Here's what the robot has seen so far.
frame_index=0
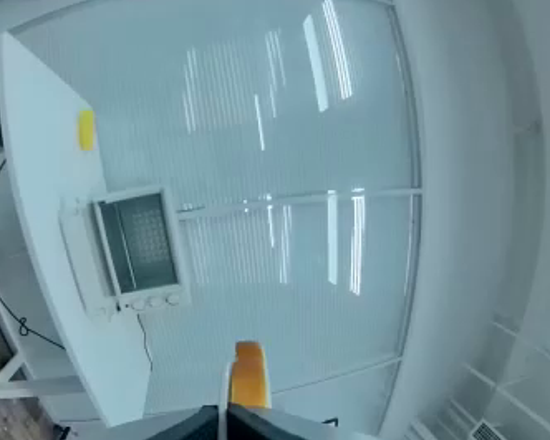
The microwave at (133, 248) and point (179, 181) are thirty-five centimetres apart.
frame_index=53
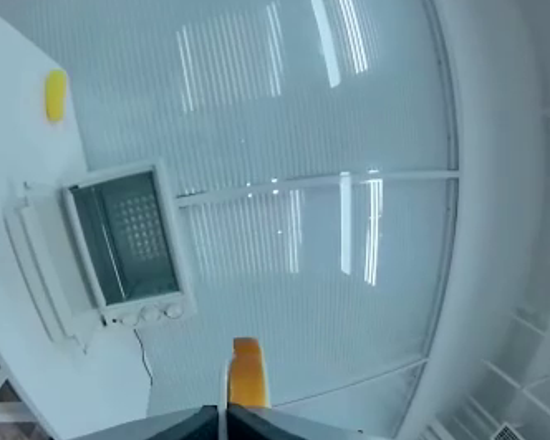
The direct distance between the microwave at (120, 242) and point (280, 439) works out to eighty-four centimetres.
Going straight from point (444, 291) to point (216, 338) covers one hundred thirty centimetres.
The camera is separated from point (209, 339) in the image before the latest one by one hundred thirteen centimetres.
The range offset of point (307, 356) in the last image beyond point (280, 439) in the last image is one hundred six centimetres.
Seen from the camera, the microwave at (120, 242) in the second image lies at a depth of seventy-two centimetres.
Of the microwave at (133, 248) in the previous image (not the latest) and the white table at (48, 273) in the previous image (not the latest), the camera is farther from the microwave.
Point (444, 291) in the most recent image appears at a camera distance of one hundred thirty-four centimetres.
